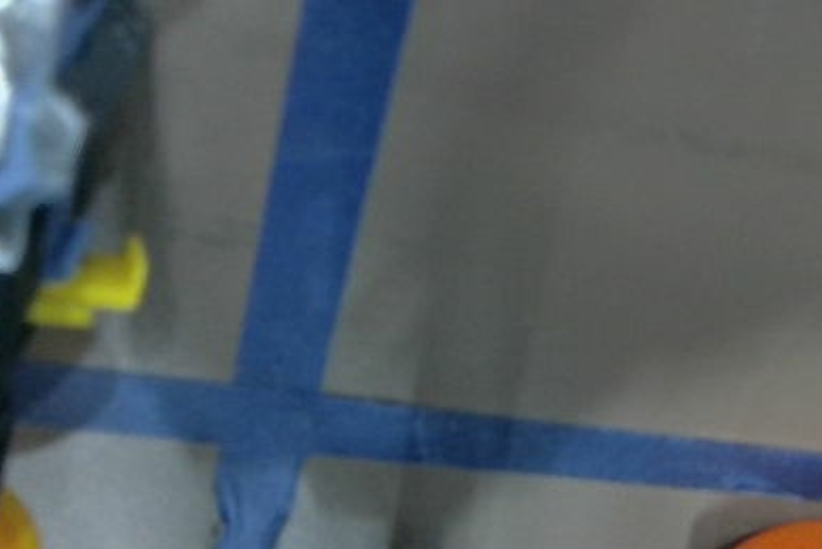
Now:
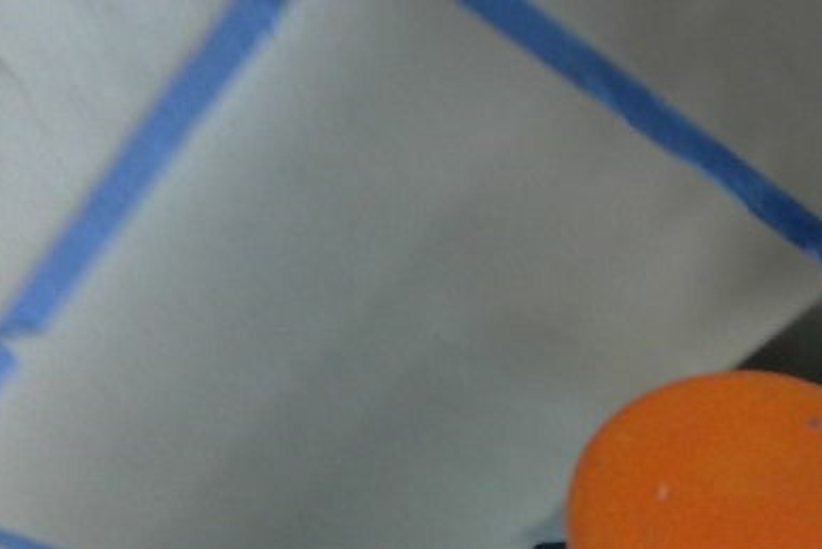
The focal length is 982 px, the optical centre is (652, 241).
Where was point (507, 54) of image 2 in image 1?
[597, 496]
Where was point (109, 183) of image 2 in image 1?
out of view
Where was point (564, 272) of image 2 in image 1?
out of view
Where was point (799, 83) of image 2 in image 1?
out of view
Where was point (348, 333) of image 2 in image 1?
out of view
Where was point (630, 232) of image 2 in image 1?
out of view
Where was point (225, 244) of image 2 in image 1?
out of view
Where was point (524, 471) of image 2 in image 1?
out of view
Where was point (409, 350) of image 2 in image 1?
out of view
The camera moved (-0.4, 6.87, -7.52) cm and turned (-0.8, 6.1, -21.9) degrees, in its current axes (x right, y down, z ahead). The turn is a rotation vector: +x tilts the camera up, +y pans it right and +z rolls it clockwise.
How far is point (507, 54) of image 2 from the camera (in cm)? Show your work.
In image 1: (597, 496)
Lens distortion: small
Without the rotation = (597, 496) rotated by (0.8, -6.1, 21.9) degrees = (404, 427)
Parallax in y = 427 − 54 = 373 px
Pixels from centre = 427 − 241 = 186 px
Depth = (focal length × move down − pixels from centre × move ahead) ÷ parallax = (982 × 6.87 − 186 × (-7.52)) ÷ 373 = (6746.34 − (-1398.72)) ÷ 373 = 8145.06 ÷ 373 = 21.8 cm
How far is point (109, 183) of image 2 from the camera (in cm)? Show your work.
In image 1: out of view, so can't triangulate
Depth by eye ≈ 22.9 cm
